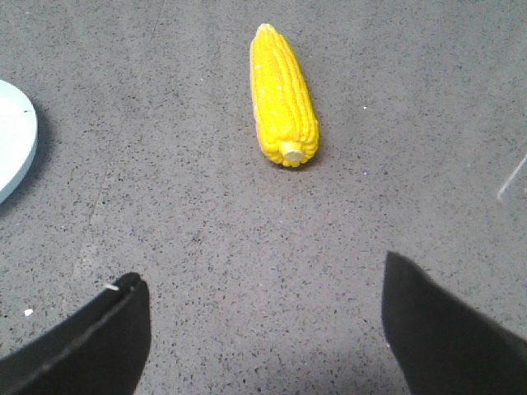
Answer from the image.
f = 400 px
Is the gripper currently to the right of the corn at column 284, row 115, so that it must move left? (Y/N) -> N
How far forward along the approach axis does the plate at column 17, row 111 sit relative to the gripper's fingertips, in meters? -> About 0.269 m
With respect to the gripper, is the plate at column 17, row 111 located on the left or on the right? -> Left
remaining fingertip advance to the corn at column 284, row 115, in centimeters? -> About 22.1 cm
